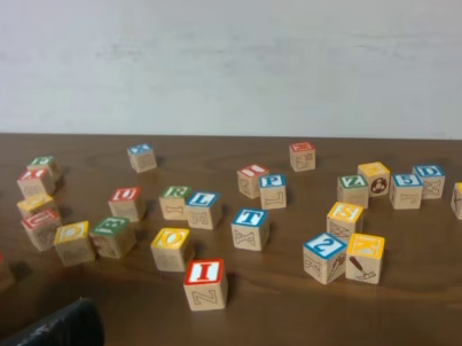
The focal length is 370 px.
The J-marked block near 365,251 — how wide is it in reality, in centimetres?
It measures about 3.0 cm.

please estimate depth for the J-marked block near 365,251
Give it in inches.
Estimated at 12.5 in.

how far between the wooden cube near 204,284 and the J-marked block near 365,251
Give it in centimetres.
It's about 13.6 cm.

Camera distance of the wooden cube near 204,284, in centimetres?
The camera is 29.6 cm from the wooden cube near 204,284.

